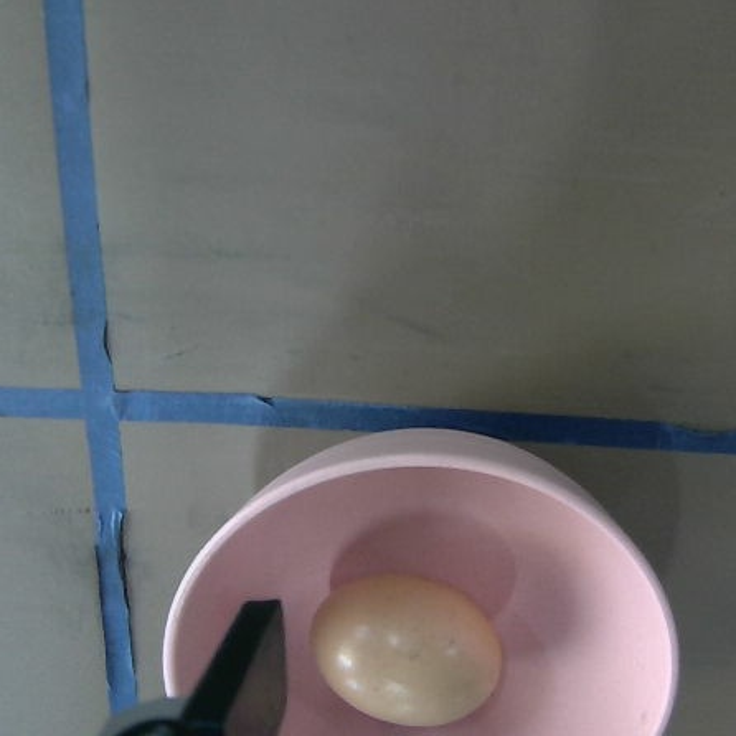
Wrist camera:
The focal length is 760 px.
Q: How far ahead along the tool axis is the egg from the TCP?
A: about 6.0 cm
Q: to reach the egg do the jaws go right? True or false?
A: false
Q: What vertical correction in the tool frame aligns the tool tip with the egg?
A: 3.9 cm down
